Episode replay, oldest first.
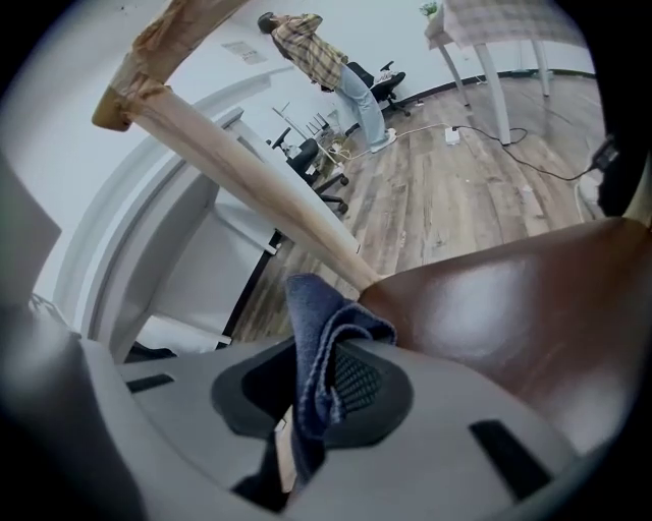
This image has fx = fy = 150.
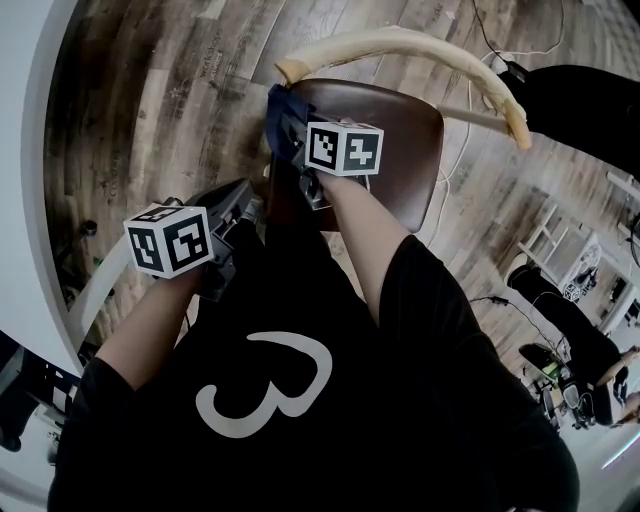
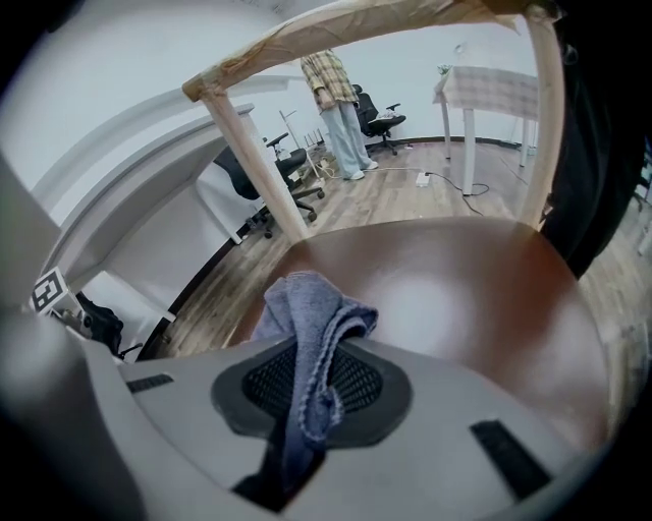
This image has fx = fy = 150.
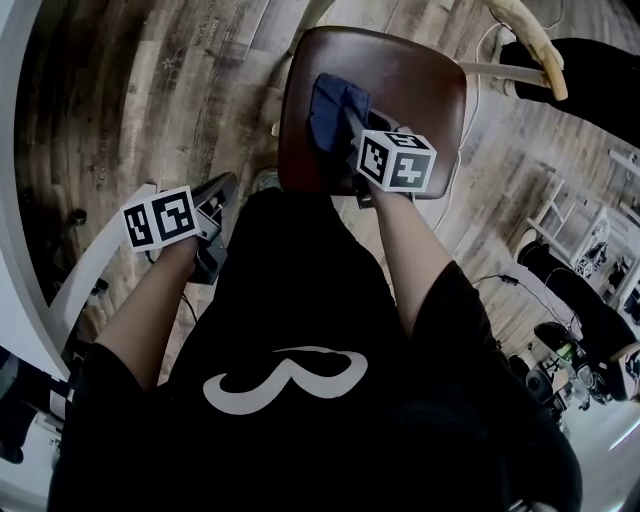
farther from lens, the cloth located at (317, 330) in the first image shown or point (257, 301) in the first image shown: Point (257, 301) in the first image shown
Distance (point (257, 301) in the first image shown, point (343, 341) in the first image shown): 126.5 centimetres
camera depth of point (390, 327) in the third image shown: 10.6 centimetres
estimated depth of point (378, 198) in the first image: 86.4 centimetres
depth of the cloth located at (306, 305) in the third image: 9.5 centimetres
